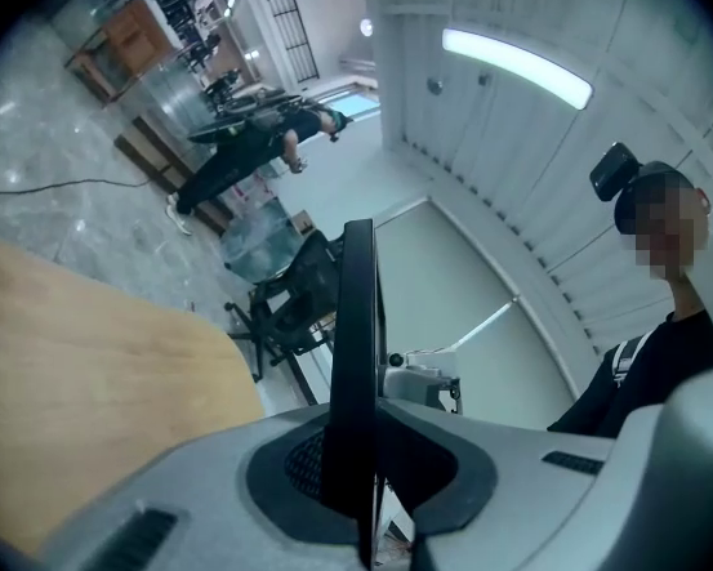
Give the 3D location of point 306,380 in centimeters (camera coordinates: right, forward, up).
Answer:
(-51.1, 179.1, -95.4)

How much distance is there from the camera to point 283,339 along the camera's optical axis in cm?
115.0

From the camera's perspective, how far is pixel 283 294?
46.32 inches

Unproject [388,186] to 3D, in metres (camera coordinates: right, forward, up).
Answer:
(0.431, 2.521, 1.358)

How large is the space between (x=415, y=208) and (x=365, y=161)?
105.0 centimetres

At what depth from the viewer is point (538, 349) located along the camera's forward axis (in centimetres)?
167.3

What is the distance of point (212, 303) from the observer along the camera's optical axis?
1.295 metres

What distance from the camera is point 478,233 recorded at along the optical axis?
206.4 cm

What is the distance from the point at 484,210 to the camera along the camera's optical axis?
209.1cm

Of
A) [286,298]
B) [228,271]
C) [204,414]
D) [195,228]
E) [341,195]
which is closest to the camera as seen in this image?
[204,414]

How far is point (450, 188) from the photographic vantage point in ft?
7.533

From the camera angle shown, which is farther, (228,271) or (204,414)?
(228,271)

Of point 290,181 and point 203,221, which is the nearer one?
point 203,221

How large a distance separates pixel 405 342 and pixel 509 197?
1.951 metres

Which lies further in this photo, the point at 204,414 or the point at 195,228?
the point at 195,228

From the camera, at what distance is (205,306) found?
1.210 m

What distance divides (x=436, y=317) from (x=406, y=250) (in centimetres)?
87.6

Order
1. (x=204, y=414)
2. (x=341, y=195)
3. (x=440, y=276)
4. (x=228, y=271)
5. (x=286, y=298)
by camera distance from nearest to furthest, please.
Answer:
(x=204, y=414) → (x=286, y=298) → (x=228, y=271) → (x=440, y=276) → (x=341, y=195)

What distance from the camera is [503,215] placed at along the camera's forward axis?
1.927 m

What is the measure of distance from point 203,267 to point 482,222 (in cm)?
291.4

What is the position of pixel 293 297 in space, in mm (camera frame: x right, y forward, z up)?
(-381, 1148, -67)

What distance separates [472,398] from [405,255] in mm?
1785

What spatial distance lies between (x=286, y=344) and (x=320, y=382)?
2.752ft
